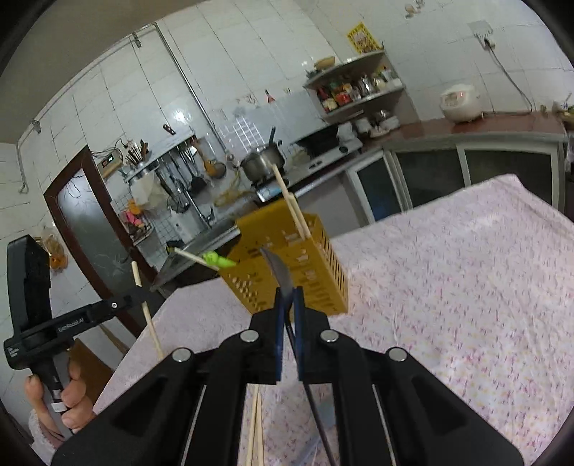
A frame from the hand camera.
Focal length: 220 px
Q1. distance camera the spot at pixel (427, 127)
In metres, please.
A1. Maybe 1.012 m.

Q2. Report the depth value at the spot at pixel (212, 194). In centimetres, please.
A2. I'd estimate 144.0 cm.

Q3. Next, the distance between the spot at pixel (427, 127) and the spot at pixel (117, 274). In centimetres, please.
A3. About 240.2 cm apart.

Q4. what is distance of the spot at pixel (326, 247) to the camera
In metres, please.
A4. Roughly 0.296 m.

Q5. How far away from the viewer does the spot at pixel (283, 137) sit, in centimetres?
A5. Depth: 155.4 cm.

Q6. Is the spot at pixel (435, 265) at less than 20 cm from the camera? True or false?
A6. False.

